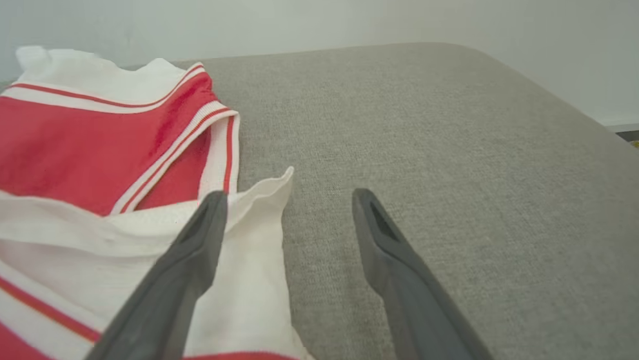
the red-and-white knit basketball jersey at (81, 146) observed depth ... 7.5 inches.
the point at (481, 186) observed depth ... 7.5 inches.
the point at (28, 135) observed depth ... 7.0 inches.
